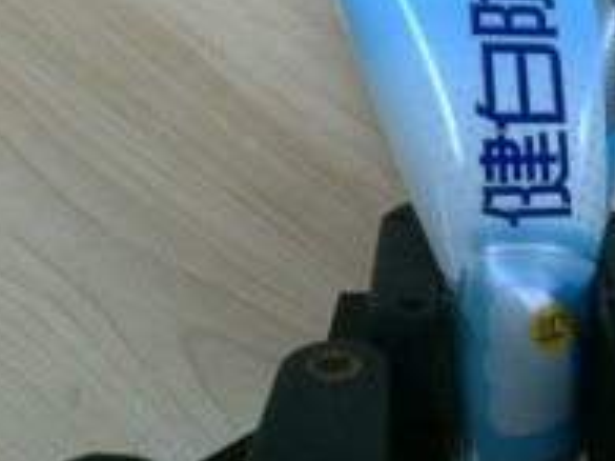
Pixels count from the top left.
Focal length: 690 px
The distance between the lens and the tube seen at (515,149) is 75 mm.
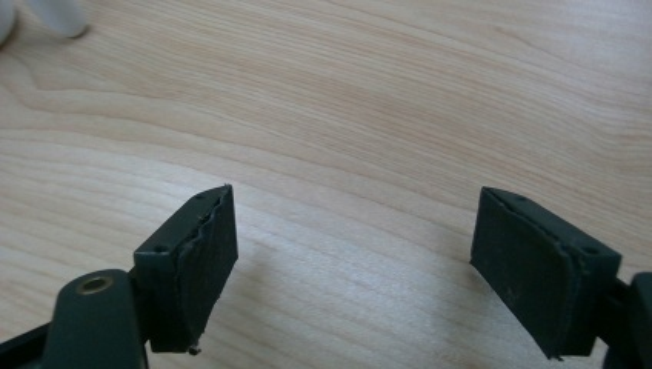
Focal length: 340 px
The distance between the lens and the mug seen at (59,20) is 158 mm.
